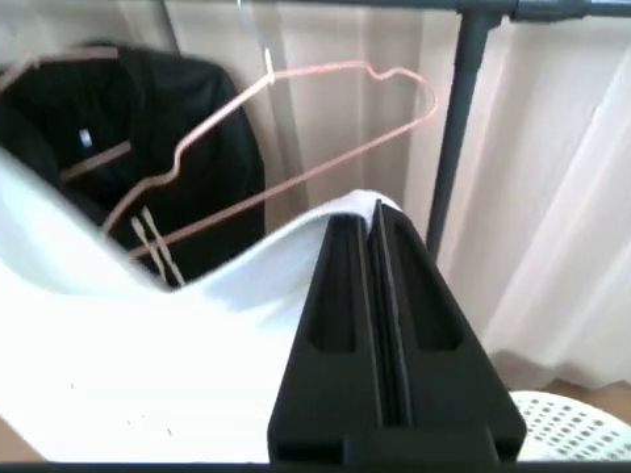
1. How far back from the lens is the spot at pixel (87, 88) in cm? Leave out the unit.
52.7
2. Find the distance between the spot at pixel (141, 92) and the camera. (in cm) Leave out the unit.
56.0
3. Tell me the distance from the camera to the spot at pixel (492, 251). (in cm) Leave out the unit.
86.6
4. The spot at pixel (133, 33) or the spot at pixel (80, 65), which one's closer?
spot at pixel (80, 65)
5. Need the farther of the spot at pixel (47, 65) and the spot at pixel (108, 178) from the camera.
spot at pixel (108, 178)
